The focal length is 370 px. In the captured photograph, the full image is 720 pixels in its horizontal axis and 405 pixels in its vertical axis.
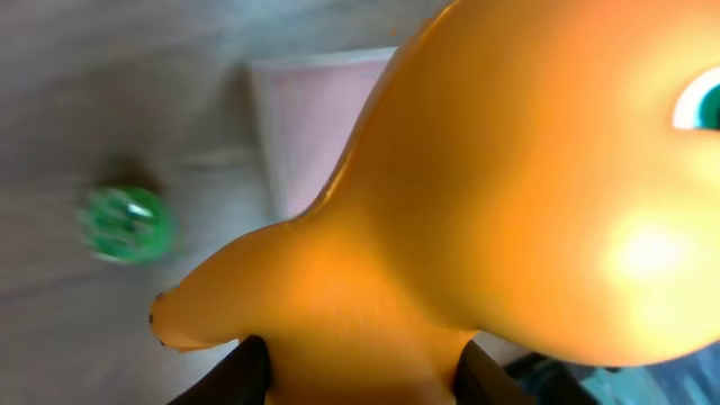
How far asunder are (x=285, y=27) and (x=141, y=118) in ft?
0.39

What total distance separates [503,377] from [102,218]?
0.869ft

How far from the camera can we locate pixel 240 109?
270 millimetres

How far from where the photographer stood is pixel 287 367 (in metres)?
0.08

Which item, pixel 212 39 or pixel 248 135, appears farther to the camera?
pixel 248 135

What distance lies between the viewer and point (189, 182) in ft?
0.90

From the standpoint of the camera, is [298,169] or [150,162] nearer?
[150,162]

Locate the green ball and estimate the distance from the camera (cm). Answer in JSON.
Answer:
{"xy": [124, 222], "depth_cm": 23.9}

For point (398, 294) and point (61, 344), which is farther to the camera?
point (61, 344)

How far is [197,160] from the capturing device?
272 mm

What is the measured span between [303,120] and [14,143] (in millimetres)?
186

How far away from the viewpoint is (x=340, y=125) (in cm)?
30.1

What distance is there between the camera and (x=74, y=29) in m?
0.22

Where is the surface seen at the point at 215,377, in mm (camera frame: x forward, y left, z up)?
(62, 25, -30)

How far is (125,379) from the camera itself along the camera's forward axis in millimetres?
315

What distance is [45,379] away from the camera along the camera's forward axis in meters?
0.29

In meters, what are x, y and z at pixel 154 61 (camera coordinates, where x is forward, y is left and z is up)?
(0.240, 0.138, 0.095)

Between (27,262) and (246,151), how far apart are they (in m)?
0.17

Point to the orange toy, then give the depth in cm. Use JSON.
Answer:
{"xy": [471, 203], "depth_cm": 6.5}
